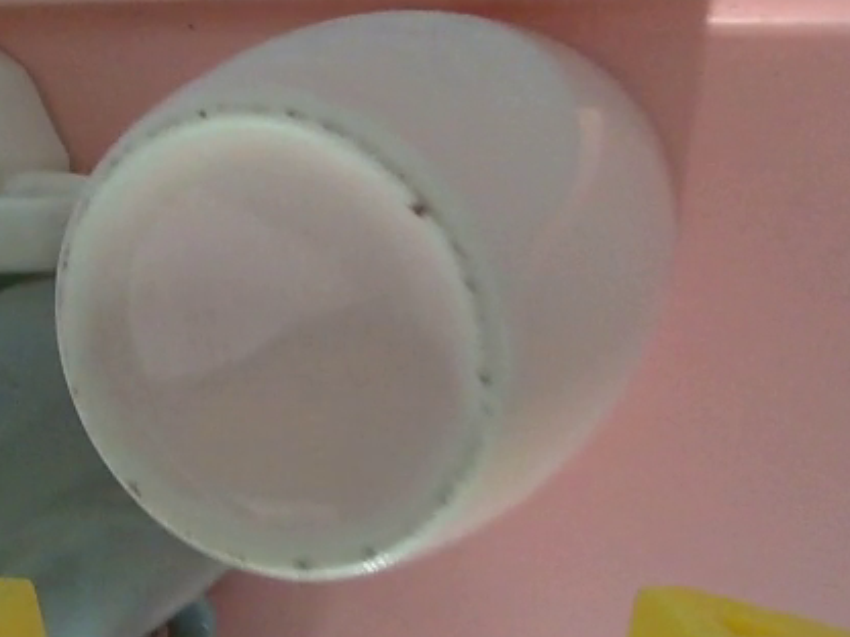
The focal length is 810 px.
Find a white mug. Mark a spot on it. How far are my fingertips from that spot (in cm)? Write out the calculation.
Where the fingertips would meet: at (335, 625), depth ≈ 9.3 cm
White mug: at (364, 268), depth ≈ 7.7 cm
Ahead = object depth − fingertip depth = 7.7 − 9.3 = -1.6 cm
Right of the fingertips ≈ 0.3 cm
Down from the fingertips ≈ -4.0 cm
Distance = √(ahead² + right² + down²) = √((-1.6)² + 0.3² + (-4.0)²) = 4.3 cm
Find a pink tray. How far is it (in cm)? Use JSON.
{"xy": [787, 460], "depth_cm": 16.0}
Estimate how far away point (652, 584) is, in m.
0.176
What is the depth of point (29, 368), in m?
0.133
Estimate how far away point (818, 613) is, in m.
0.164
